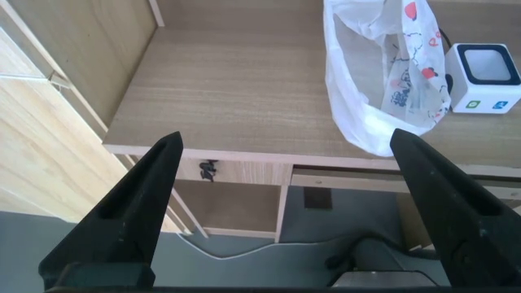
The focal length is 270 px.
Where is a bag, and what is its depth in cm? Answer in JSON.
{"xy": [386, 82], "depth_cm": 50.9}
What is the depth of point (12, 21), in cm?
30.6
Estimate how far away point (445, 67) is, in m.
0.48
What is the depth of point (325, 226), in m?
1.07
